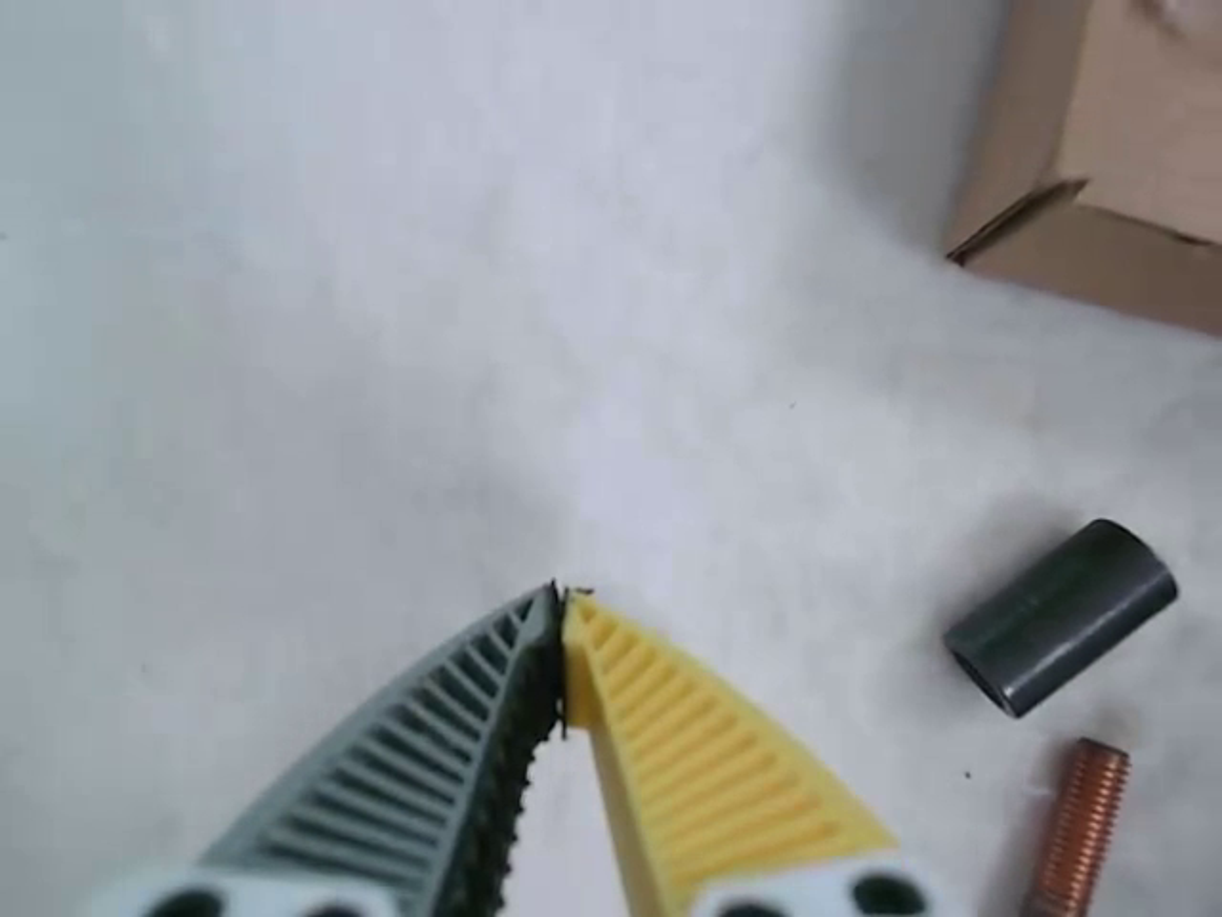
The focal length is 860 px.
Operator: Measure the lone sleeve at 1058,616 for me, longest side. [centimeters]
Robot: Approximately 3.5 cm
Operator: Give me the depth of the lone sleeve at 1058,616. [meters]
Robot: Approximately 0.141 m
